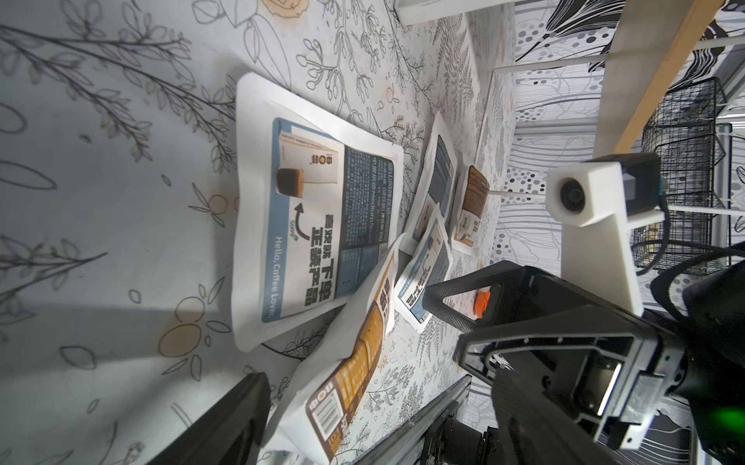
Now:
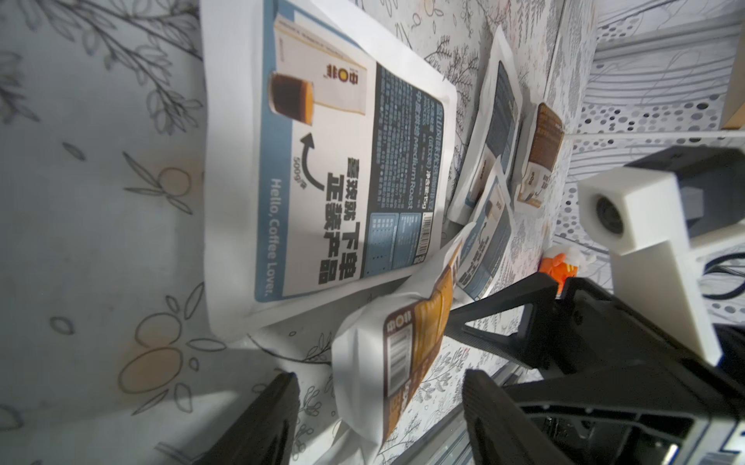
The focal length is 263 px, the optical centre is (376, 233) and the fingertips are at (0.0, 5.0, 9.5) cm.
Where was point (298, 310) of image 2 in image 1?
[291, 326]
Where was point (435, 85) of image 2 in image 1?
[387, 149]
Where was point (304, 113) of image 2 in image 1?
[297, 191]
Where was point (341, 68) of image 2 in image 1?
[321, 155]
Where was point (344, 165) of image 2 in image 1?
[323, 220]
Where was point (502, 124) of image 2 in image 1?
[441, 179]
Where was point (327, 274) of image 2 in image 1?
[311, 298]
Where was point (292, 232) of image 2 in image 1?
[288, 272]
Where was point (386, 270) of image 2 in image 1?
[352, 290]
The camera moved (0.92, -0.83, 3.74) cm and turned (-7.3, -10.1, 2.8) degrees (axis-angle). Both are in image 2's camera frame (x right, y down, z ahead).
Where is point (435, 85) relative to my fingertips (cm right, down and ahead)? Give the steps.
Same point in image 1: (387, 149)
Lens distortion: small, but non-square pixels can throw off triangulation
Depth ≈ 12.7 cm
Right of the camera ≈ 2.8 cm
Down from the camera ≈ -6.8 cm
From the fingertips = (right, down, depth) - fingertips = (2.8, -6.8, 12.7) - (0.0, 5.0, 9.5) = (2.8, -11.8, 3.2) cm
Between the fingers? no
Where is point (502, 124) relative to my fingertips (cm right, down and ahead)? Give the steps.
Same point in image 1: (441, 179)
Lens distortion: small, but non-square pixels can throw off triangulation
Depth ≈ 19.9 cm
Right of the camera ≈ 9.5 cm
Down from the camera ≈ -7.8 cm
From the fingertips = (right, down, depth) - fingertips = (9.5, -7.8, 19.9) - (0.0, 5.0, 9.5) = (9.5, -12.8, 10.4) cm
Between the fingers? no
